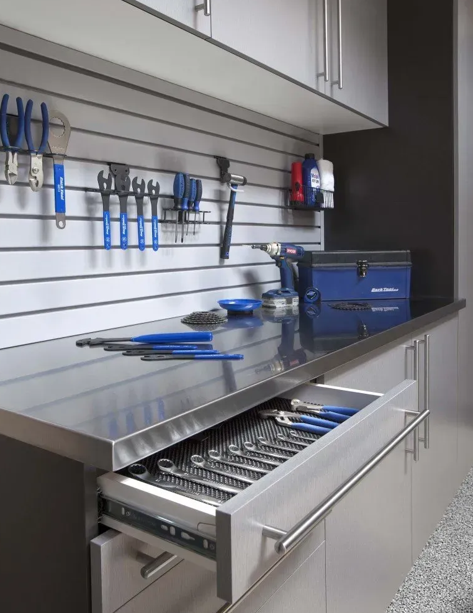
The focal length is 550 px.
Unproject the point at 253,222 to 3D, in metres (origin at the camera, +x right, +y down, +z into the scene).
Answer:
(0.07, -0.33, 2.18)

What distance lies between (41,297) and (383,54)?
6.09 ft

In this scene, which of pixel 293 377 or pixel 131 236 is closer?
pixel 293 377

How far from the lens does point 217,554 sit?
639 millimetres

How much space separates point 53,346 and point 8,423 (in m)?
0.52

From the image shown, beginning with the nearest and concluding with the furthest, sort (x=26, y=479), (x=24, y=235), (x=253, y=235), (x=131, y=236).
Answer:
(x=26, y=479) < (x=24, y=235) < (x=131, y=236) < (x=253, y=235)

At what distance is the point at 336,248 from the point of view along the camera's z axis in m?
2.68

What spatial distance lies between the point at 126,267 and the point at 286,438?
795 millimetres

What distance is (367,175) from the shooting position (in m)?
2.55

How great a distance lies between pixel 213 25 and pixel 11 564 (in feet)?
3.91

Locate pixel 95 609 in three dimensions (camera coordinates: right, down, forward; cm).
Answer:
(-19, 40, 73)

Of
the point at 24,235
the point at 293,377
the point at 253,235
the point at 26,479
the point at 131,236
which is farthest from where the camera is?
the point at 253,235

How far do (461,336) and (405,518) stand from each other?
1065 millimetres

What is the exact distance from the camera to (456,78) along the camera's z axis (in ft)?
7.65

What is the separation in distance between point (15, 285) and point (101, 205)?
0.35 meters

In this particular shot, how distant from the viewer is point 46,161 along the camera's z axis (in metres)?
1.38

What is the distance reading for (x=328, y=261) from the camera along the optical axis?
2.17 m

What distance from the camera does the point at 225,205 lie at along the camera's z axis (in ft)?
6.60

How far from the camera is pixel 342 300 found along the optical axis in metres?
2.21

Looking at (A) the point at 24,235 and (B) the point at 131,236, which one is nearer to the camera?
(A) the point at 24,235

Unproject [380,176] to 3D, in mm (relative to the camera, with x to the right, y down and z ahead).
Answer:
(655, -594, 2515)

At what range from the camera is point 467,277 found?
251cm

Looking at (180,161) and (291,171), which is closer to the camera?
(180,161)
